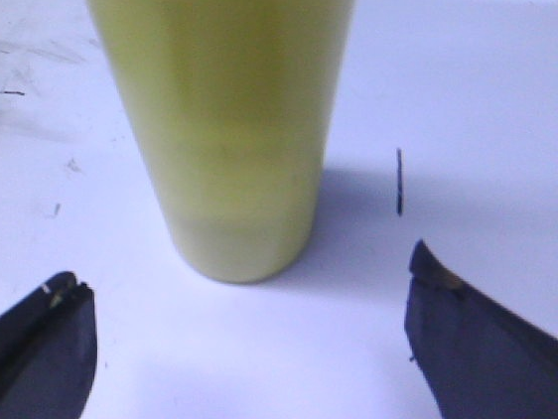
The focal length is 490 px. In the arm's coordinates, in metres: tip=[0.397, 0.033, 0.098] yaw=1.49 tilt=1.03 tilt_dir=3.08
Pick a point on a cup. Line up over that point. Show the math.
Cup: at (223, 34)
Spot straight below the gripper: (259, 391)
Offset right in the image ≈ -0.001 m
Offset up in the image ≈ 0.029 m
Image right, in the arm's axes = (cos(yaw), sin(yaw)) = (cos(1.49), sin(1.49)) = (0.081, 0.997)
Image up, in the arm's axes = (-sin(yaw), cos(yaw)) = (-0.997, 0.081)
Move = offset right × image right + offset up × image up = -0.001 × (0.081, 0.997) + 0.029 × (-0.997, 0.081) = (-0.029, 0.001) m
New position = tip + move = (0.397, 0.033) + (-0.029, 0.001) = (0.368, 0.034) m
Distance to move = √((-0.029)² + 0.001²) = 0.029 m
Lined up before the move (within 0.02 m)? 0.029 ≥ 0.02, so no
